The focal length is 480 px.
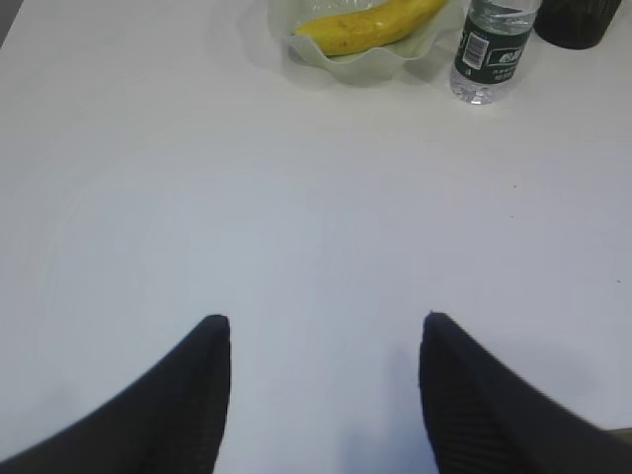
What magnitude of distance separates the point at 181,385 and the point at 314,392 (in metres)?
0.260

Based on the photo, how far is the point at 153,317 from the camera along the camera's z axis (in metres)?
0.359

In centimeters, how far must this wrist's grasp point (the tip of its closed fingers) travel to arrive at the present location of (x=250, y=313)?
25.1

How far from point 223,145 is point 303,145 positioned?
3.00 inches

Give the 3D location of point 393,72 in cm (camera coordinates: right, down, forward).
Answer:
(8.3, -15.8, 52.0)

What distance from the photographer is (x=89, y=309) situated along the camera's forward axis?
36.2 cm

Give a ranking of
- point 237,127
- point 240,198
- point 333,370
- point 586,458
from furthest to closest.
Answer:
point 237,127, point 240,198, point 333,370, point 586,458

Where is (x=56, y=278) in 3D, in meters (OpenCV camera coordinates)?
(-0.199, 0.044, 0.376)

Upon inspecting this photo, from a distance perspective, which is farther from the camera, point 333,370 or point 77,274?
point 77,274

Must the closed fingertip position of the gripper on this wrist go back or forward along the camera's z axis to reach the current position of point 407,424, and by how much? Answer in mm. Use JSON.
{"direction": "forward", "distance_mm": 199}

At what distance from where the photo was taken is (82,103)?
49.2 centimetres

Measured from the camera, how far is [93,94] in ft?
1.640

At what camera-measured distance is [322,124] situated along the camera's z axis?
0.482m

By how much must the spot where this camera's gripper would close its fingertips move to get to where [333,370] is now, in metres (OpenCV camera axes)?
(0.010, 0.073, 0.218)

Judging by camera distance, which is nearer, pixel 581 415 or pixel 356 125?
pixel 581 415

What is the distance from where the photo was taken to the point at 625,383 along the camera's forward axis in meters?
0.338

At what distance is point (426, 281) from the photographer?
381 mm

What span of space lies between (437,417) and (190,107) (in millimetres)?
445

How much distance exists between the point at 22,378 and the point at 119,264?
3.95 inches

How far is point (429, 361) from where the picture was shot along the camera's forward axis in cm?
11.0

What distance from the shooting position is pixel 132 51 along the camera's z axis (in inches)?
21.33

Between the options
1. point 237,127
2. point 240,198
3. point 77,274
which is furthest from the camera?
point 237,127

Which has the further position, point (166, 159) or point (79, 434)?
point (166, 159)

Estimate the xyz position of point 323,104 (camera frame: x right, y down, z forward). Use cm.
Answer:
(0.8, -12.0, 49.9)

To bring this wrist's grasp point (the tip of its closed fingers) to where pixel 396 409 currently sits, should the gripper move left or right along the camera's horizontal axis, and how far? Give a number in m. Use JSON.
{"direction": "right", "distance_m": 0.051}

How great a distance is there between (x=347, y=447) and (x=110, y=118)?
37.0cm

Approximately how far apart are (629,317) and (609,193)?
123 mm
